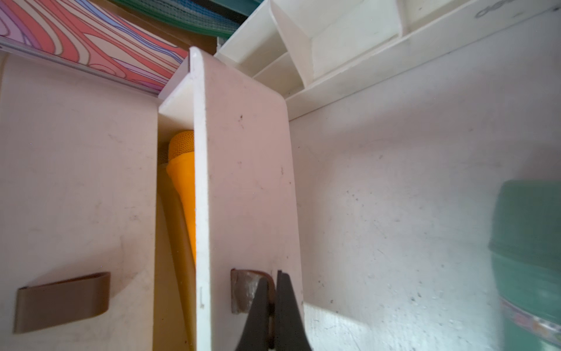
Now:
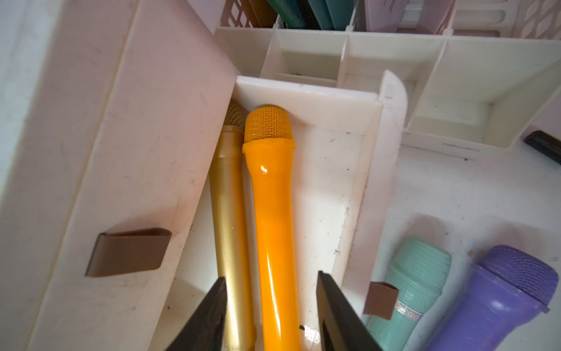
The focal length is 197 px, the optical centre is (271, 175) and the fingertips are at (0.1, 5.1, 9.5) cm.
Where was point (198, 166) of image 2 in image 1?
[136, 201]
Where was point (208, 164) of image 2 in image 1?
[152, 196]
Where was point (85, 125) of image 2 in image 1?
out of view
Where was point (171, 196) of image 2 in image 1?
[107, 237]
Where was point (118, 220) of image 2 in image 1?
[41, 272]
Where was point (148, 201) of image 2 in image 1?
[74, 246]
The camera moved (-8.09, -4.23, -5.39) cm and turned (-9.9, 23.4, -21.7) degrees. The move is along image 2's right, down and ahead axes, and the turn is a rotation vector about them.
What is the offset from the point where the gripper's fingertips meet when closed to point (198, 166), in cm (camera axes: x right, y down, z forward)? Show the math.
Match in image 1: (136, 201)
Lens distortion: small
Without the rotation = (136, 201) rotated by (9.9, -23.4, 21.7) degrees = (-38, 69)
Shift in x = -38 - 198 = -236 px
Pixels from centre = -38 - 271 = -309 px
Depth = (focal length * move right - pixels from centre * move ahead) / shift = (197 * (-8.09) - (-309) * (-5.39)) / (-236) = (-1593.73 - 1665.51) / (-236) = -3259.24 / (-236) = 13.8 cm
Right of the camera = (x - centre x) * depth / focal length = (198 - 271) * 13.8 / 197 = -5.1 cm
Down from the camera = (y - centre y) * depth / focal length = (166 - 175) * 13.8 / 197 = -0.6 cm
From the fingertips = (right, down, depth) - fingertips = (-5.1, -0.6, 13.8) - (0.1, 5.1, 9.5) = (-5.2, -5.7, 4.3) cm
If I closed now, would that point be between the fingertips? no
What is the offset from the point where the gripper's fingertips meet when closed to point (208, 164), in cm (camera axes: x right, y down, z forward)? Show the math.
Match in image 1: (152, 196)
Lens distortion: small
Without the rotation = (152, 196) rotated by (9.9, -23.4, 21.7) degrees = (0, 75)
Shift in x = 0 - 208 = -208 px
Pixels from centre = 0 - 271 = -271 px
Depth = (focal length * move right - pixels from centre * move ahead) / shift = (197 * (-8.09) - (-271) * (-5.39)) / (-208) = (-1593.73 - 1460.69) / (-208) = -3054.42 / (-208) = 14.7 cm
Right of the camera = (x - centre x) * depth / focal length = (208 - 271) * 14.7 / 197 = -4.7 cm
Down from the camera = (y - centre y) * depth / focal length = (164 - 175) * 14.7 / 197 = -0.8 cm
From the fingertips = (right, down, depth) - fingertips = (-4.7, -0.8, 14.7) - (0.1, 5.1, 9.5) = (-4.8, -5.9, 5.2) cm
If I closed now, would that point be between the fingertips? no
